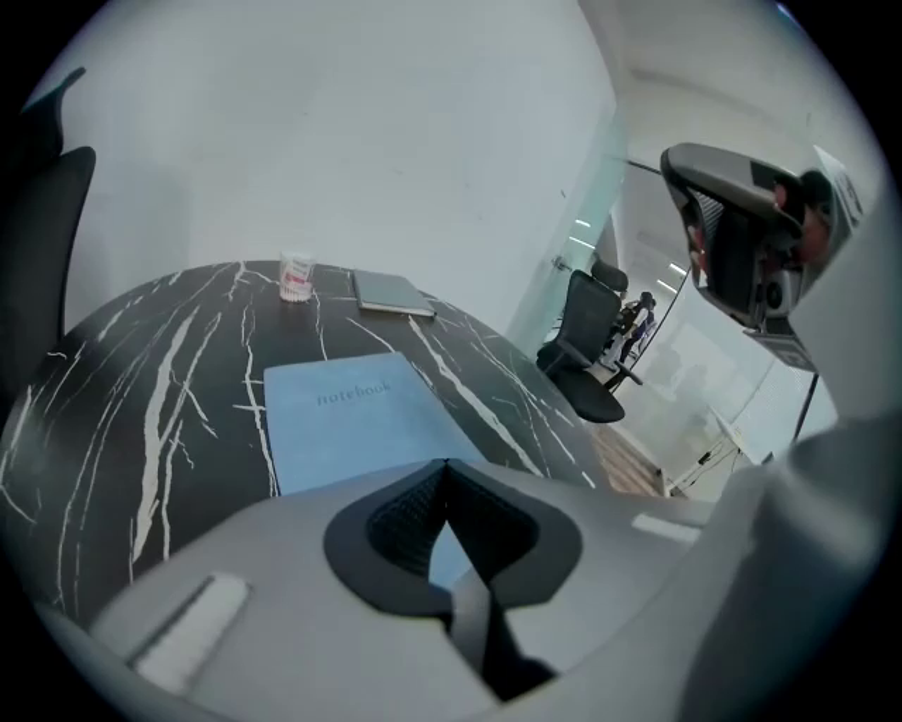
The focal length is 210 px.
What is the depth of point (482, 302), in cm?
114.3
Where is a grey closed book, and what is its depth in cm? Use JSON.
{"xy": [393, 292], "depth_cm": 44.3}
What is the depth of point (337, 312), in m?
0.317
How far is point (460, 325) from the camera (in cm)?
44.7
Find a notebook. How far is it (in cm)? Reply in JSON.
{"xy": [361, 418], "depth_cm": 17.8}
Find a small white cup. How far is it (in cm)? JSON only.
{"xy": [295, 275], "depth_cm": 27.4}
